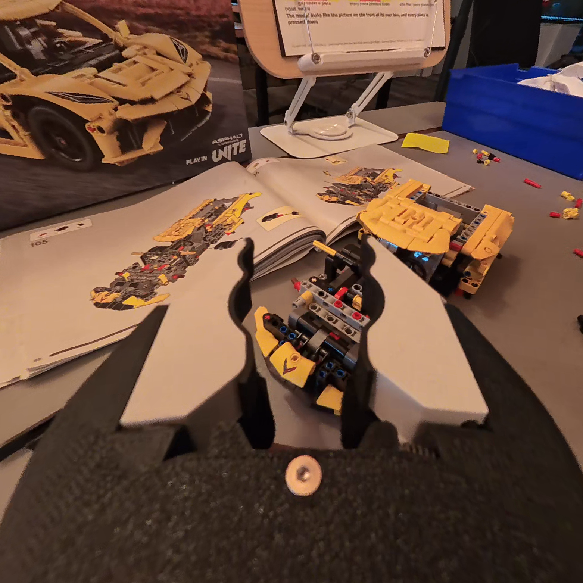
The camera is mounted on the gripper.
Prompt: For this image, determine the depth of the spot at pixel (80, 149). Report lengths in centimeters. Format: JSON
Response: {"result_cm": 32.3}

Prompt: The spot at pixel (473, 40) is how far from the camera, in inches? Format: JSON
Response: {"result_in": 39.6}

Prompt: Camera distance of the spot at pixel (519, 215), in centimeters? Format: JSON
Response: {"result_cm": 34.3}

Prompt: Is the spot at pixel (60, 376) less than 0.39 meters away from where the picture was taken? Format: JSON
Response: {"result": true}

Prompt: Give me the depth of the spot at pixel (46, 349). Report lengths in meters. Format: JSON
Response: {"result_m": 0.227}

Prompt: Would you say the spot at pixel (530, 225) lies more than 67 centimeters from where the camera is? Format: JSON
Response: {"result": false}

